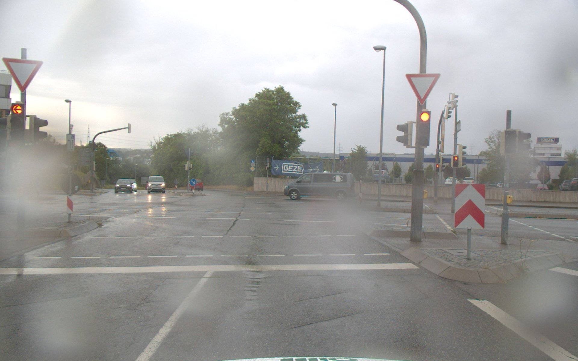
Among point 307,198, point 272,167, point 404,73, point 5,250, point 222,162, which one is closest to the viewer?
point 5,250

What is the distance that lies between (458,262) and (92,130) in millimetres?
8812

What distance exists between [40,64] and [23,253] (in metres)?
4.17

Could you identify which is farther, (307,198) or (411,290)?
(307,198)

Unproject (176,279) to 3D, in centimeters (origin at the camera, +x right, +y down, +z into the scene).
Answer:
(-175, 146, 726)

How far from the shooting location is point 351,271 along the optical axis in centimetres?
825

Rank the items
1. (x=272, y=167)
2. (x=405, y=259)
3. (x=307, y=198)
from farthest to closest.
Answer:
(x=272, y=167)
(x=307, y=198)
(x=405, y=259)

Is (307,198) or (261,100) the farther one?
(261,100)

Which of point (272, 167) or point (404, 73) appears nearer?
point (404, 73)

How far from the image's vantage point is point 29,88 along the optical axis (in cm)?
1126

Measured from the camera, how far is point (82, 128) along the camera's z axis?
1177 cm

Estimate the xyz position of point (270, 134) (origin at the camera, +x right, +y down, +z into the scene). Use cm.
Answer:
(-263, -460, 5474)

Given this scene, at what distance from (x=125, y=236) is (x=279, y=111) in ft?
141

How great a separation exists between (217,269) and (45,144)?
606 centimetres

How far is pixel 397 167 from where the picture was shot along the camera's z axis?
870 centimetres

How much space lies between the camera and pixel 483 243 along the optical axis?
12117 mm

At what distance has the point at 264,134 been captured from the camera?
180 feet

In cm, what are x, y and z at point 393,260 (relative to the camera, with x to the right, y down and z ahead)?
(180, 142, 875)

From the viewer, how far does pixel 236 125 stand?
62.4 meters

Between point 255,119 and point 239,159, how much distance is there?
25.9 feet

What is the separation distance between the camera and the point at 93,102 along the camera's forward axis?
11.9 meters

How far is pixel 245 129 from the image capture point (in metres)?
56.8

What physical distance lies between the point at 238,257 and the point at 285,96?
46.0 metres
